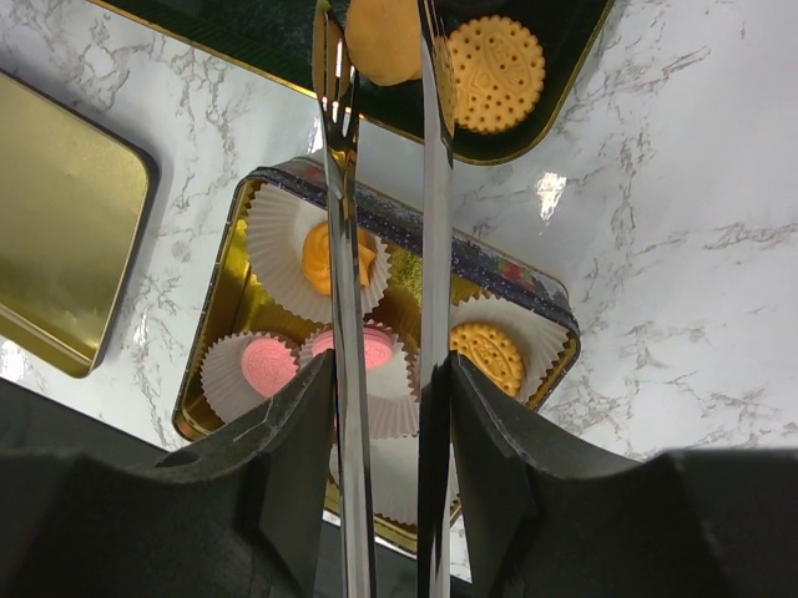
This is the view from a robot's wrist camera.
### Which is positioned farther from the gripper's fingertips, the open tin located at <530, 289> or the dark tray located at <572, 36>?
The dark tray.

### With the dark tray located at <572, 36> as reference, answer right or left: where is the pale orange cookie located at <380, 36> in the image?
Left.

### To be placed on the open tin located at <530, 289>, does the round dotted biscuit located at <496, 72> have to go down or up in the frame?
Down.

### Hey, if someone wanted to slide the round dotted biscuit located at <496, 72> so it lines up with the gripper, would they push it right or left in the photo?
Left.

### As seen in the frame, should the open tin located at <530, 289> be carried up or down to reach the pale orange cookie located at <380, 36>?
Up.

